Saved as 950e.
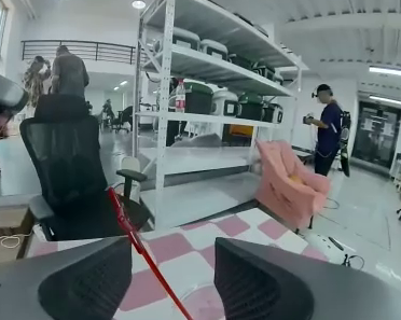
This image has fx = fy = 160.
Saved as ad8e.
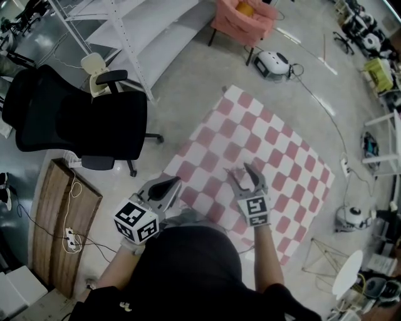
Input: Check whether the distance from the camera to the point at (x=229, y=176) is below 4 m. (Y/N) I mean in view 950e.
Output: Y
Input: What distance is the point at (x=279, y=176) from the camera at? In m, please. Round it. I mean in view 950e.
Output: 1.4 m
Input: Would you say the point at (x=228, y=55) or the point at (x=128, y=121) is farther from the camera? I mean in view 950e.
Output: The point at (x=128, y=121)
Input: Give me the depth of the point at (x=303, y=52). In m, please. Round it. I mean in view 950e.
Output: 3.1 m
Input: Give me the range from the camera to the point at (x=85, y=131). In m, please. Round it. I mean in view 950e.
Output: 0.9 m
